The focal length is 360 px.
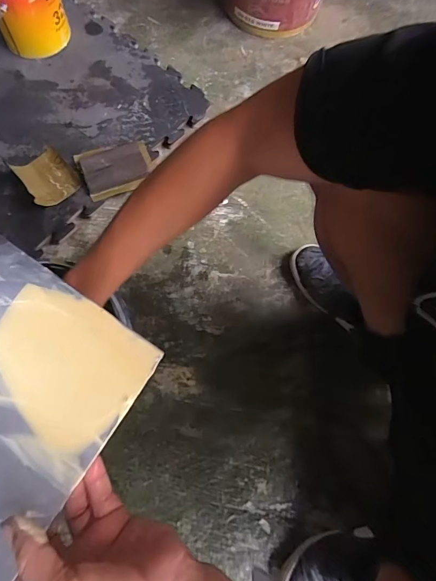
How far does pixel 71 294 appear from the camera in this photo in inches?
12.66

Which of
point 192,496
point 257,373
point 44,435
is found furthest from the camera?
point 257,373

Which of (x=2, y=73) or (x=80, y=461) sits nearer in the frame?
(x=80, y=461)

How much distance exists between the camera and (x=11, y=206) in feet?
2.19

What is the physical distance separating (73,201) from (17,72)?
0.38 meters

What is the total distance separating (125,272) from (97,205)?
384 millimetres

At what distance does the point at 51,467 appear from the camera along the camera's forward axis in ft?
0.93

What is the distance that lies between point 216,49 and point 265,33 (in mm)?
129

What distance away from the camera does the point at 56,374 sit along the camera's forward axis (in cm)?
29.8

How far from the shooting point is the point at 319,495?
67.0 cm

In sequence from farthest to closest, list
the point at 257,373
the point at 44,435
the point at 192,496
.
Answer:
1. the point at 257,373
2. the point at 192,496
3. the point at 44,435

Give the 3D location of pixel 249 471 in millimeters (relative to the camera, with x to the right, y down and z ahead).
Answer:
(43, 283, 660)

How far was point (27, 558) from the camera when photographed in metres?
0.24

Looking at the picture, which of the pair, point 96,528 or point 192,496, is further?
point 192,496

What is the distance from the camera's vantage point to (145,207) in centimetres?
35.9

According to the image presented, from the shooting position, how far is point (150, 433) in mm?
646

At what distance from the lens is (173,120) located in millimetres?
767

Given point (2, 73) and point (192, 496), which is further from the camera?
point (2, 73)

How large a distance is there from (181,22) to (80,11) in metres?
0.27

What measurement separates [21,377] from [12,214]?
504mm

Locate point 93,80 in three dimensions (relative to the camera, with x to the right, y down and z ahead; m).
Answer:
(-0.290, -0.492, 0.755)

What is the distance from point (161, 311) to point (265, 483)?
0.32 m

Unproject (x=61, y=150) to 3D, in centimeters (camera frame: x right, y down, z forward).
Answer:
(-33.6, -30.0, 70.8)
